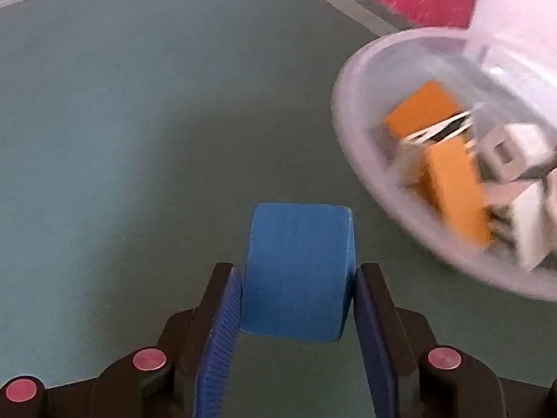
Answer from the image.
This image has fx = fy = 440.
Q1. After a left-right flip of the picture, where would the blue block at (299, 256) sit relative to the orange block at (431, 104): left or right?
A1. right

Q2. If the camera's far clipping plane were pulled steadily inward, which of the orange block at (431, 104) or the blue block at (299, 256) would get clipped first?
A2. the orange block

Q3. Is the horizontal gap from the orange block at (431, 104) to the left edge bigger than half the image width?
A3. yes

